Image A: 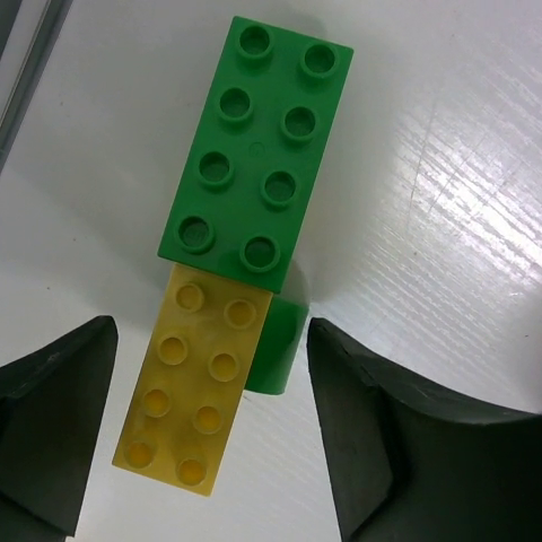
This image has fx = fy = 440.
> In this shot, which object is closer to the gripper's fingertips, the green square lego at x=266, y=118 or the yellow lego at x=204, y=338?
yellow lego
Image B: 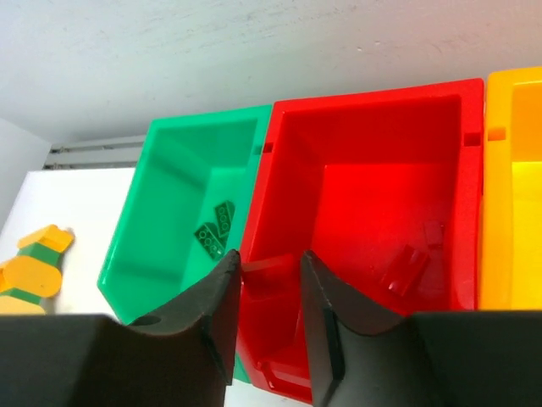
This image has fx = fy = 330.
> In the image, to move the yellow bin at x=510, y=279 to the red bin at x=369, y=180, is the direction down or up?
up
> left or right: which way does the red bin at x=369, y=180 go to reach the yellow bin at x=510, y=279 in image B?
right
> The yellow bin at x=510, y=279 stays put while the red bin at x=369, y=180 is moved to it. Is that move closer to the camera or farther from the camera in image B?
closer
